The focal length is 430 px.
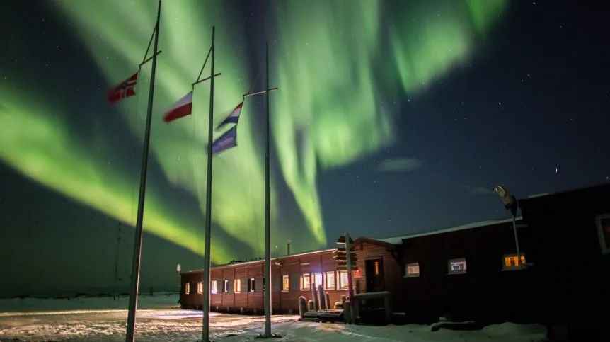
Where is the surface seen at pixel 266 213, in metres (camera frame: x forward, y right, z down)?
(17.16, -1.54, 1.69)

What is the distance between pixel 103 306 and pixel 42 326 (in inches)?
2000

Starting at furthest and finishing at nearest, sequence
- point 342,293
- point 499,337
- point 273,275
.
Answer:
point 273,275
point 342,293
point 499,337

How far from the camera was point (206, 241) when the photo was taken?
15.7 metres

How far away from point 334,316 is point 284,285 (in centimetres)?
1236

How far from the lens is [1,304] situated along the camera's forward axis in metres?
74.1

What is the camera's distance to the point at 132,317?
41.5 ft

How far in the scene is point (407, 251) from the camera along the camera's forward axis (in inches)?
888

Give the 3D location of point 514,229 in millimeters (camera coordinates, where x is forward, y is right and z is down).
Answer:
(16234, 7892, 2190)

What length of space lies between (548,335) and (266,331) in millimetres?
9961

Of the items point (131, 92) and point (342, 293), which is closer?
point (131, 92)

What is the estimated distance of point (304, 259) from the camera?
1236 inches

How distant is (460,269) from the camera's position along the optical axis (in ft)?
65.8

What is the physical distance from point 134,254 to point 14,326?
563 inches

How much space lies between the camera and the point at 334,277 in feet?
92.7

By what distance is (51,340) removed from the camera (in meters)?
16.3

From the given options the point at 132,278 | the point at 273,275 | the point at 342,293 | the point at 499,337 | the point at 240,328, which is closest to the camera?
the point at 132,278

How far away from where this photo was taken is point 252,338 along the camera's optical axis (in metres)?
16.6

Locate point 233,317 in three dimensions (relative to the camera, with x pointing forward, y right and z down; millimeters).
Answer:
(31812, -5312, 10834)

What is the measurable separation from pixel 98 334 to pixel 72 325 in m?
5.00

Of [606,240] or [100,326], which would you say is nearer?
[606,240]

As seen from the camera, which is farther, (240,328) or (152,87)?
(240,328)

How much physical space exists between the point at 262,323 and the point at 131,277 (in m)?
11.9
